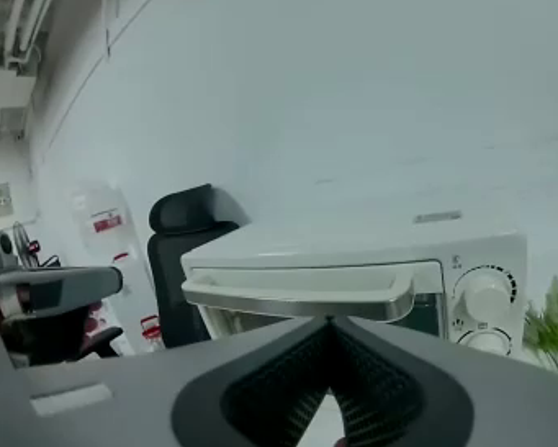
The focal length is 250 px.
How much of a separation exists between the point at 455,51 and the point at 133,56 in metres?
1.487

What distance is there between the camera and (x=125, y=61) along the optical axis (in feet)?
3.813

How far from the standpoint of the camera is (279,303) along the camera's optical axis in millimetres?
239

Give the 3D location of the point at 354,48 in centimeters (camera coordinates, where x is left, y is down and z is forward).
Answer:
(-18.7, -47.5, 54.9)

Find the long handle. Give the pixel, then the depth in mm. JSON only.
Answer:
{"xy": [306, 298], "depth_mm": 223}

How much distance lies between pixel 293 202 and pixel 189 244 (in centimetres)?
47.6

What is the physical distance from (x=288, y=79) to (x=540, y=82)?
0.697m

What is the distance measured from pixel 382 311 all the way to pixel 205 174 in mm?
926

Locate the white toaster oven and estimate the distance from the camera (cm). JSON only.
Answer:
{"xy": [362, 266], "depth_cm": 21.7}

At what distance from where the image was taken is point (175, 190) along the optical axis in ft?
3.680

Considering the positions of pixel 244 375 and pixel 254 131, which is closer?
pixel 244 375

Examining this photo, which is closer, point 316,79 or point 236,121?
point 316,79

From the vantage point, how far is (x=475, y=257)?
156 millimetres

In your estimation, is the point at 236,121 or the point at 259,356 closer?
the point at 259,356

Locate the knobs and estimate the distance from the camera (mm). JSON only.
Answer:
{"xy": [485, 298], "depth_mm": 152}

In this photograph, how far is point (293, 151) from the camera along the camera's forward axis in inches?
29.14

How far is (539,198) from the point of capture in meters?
0.398

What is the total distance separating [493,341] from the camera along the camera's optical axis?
160 mm

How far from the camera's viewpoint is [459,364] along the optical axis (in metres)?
0.059

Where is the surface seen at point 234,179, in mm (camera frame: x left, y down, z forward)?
(163, -158, 904)
